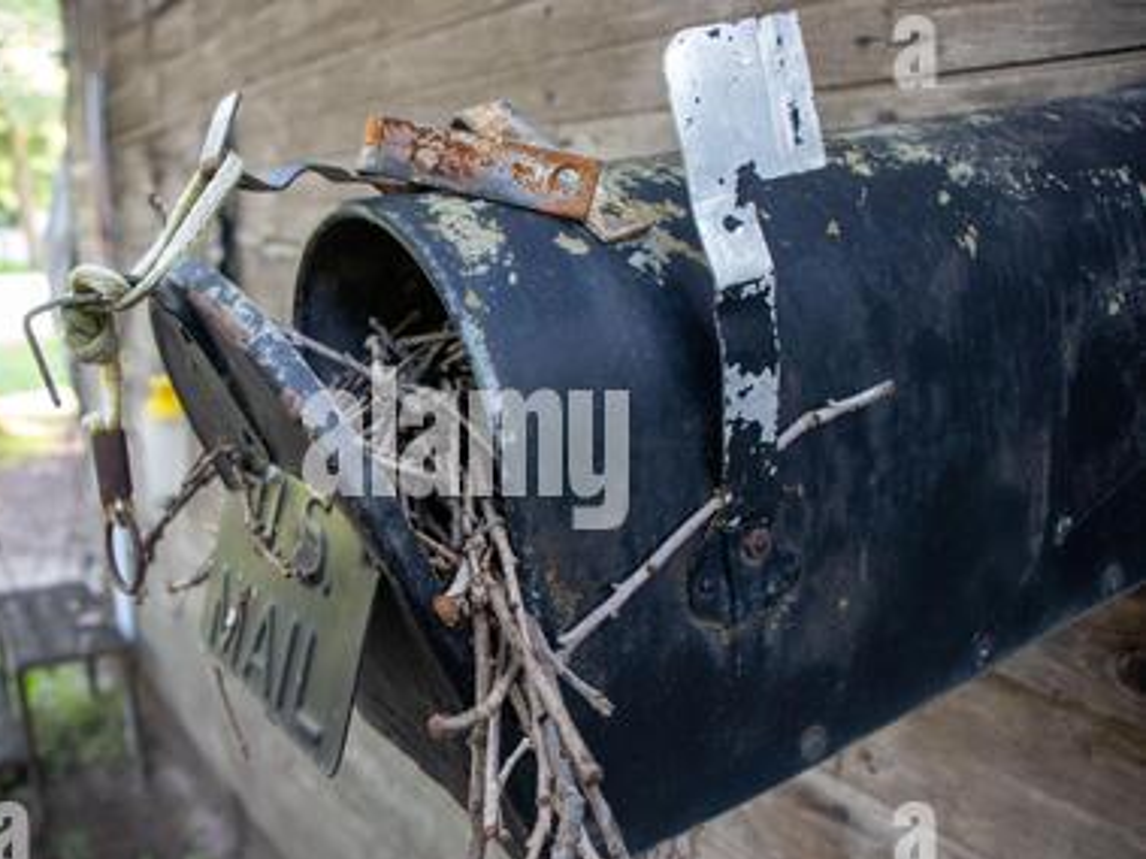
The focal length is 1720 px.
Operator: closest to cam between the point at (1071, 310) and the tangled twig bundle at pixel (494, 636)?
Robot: tangled twig bundle at pixel (494, 636)
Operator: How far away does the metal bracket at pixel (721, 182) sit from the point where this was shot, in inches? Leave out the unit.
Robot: 25.0
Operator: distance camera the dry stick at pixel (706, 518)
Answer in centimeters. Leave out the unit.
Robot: 64.7
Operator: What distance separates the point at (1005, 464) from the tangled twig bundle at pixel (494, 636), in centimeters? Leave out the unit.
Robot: 24.8
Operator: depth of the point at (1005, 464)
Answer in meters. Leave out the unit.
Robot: 0.731
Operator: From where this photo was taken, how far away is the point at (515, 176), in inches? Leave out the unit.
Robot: 26.0
